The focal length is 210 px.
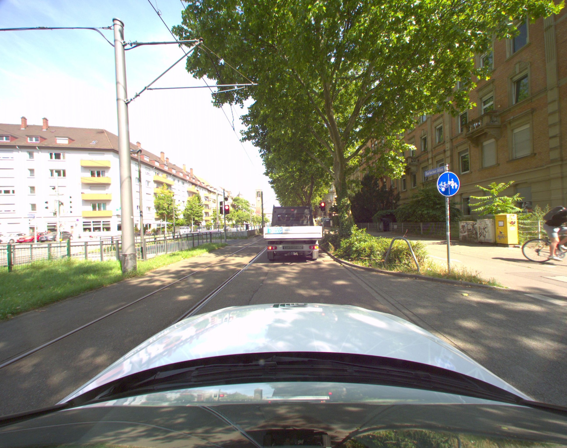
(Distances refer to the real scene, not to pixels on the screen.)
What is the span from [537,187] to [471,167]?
5.15 meters

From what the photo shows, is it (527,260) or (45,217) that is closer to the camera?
(527,260)

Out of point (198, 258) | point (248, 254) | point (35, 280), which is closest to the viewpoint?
point (35, 280)

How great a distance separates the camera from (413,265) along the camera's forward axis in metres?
5.94

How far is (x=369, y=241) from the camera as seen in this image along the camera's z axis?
7.80 metres

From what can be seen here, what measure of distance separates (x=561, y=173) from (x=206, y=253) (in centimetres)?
1998

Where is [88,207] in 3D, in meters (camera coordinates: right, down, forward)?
(-34.55, -2.62, 36.79)

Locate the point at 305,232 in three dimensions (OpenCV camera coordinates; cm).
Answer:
(65, 34, 761)

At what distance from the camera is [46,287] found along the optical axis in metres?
5.22

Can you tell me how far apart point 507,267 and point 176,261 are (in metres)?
11.0

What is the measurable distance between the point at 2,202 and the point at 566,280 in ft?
198

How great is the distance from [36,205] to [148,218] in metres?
16.1

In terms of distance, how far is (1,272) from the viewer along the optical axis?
6930mm

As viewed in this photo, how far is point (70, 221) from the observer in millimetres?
36306

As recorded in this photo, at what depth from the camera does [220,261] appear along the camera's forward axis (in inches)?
340

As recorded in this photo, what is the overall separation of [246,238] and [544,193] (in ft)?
70.8

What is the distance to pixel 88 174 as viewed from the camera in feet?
121

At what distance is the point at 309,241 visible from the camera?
827cm

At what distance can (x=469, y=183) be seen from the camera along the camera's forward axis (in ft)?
58.2

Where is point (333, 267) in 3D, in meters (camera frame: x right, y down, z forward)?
(1.55, 1.48, 7.17)

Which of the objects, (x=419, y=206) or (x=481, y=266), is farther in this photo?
(x=419, y=206)

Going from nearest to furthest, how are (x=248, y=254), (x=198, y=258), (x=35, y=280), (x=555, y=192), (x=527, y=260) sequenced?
1. (x=35, y=280)
2. (x=527, y=260)
3. (x=198, y=258)
4. (x=248, y=254)
5. (x=555, y=192)
